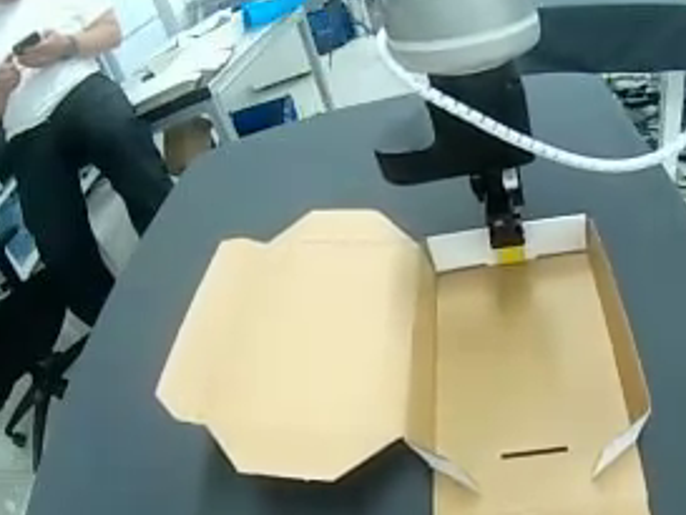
Where along the depth axis is the box seen at 516,390, counting from the camera, in meters? Use a full sentence.
Answer:
The range from the camera to the box seen at 516,390 is 0.358 m.
What's the distance from my viewpoint to the spot at pixel 539,272, in meters? Use a full sentence.
Answer:
Relative to the camera, the spot at pixel 539,272 sits at a depth of 0.439 m.
Is the spot at pixel 468,503 farther from the camera than the spot at pixel 56,189?
Answer:
no
So how far away from us is the spot at pixel 360,86 in this picture, in meters? Use a full sentence.
Answer:
Looking through the camera, the spot at pixel 360,86 is about 3.118 m away.
Please determine whether the spot at pixel 388,265 is closer to the camera than the spot at pixel 285,423.
Answer:
no
what is distance of the spot at pixel 405,408 to the camera
Report lengths in meters. Use a full sentence.
Answer:
The estimated depth of the spot at pixel 405,408 from the camera is 0.339 m.
Can you estimate how far the spot at pixel 405,408 is from the spot at pixel 468,503, in meters? Use a full sentence.
Answer:
The distance from the spot at pixel 468,503 to the spot at pixel 405,408 is 0.076 m.
Straight-line distance, the spot at pixel 285,423 to the box seen at 516,390, in meters? Use a full sentence.
Answer:
The box seen at 516,390 lies at a distance from the spot at pixel 285,423 of about 0.167 m.
